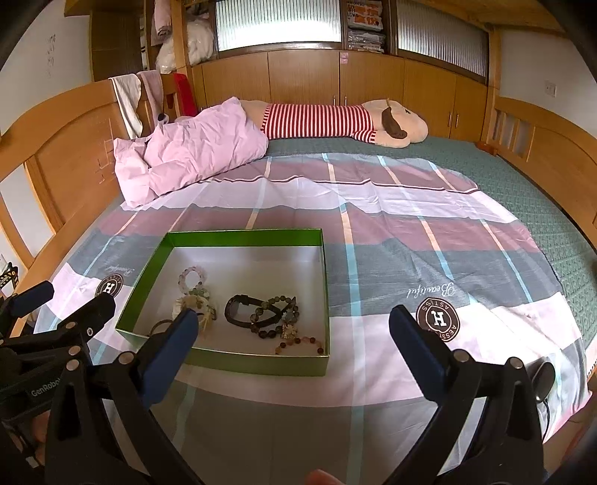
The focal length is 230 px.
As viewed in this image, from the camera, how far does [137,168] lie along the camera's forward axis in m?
0.584

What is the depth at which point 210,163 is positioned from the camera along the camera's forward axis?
0.666 m

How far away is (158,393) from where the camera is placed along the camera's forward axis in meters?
0.061

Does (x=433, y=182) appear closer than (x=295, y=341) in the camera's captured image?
No

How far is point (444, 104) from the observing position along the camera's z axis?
1001 millimetres

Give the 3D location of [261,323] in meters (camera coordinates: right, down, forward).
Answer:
(-0.046, 0.109, 0.296)

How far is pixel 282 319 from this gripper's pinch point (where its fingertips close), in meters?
0.194

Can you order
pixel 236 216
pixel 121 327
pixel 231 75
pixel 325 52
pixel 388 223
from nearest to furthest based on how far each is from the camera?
pixel 121 327 → pixel 388 223 → pixel 236 216 → pixel 325 52 → pixel 231 75

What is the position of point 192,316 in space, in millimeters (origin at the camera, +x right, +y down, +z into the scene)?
(-49, 35, 97)

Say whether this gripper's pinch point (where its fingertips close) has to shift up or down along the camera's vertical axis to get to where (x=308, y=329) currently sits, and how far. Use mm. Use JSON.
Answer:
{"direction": "down", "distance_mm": 83}

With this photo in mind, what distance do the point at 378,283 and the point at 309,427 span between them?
0.244 metres

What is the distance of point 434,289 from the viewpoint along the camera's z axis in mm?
329

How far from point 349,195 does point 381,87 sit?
3.079 feet

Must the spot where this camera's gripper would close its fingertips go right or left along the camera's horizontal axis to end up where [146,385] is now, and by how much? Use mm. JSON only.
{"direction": "left", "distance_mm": 52}

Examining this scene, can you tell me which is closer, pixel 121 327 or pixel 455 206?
pixel 121 327

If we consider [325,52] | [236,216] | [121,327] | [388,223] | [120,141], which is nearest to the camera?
[121,327]

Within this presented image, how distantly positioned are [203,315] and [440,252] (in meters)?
0.443

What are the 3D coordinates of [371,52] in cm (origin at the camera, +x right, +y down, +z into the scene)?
(42.7, -106.6, 89.7)

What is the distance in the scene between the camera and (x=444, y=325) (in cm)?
27.9

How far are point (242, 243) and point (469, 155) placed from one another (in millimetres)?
1255

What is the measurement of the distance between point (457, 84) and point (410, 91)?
371mm

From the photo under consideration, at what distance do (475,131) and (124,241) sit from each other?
1.930 metres

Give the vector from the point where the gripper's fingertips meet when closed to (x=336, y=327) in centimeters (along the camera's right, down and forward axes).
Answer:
(5.6, 8.1, 17.2)

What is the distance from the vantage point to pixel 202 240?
37.5 cm

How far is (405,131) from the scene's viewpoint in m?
0.871

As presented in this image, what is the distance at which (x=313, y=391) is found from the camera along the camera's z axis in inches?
9.23

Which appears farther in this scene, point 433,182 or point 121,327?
point 433,182
